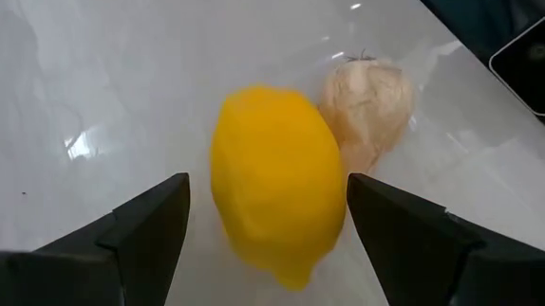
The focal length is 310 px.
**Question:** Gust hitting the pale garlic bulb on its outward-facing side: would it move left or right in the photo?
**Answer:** Left.

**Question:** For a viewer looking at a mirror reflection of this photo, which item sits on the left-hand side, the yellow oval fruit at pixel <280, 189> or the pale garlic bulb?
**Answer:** The pale garlic bulb.

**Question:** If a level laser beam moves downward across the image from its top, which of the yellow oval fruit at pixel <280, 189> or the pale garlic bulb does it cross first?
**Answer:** The pale garlic bulb.

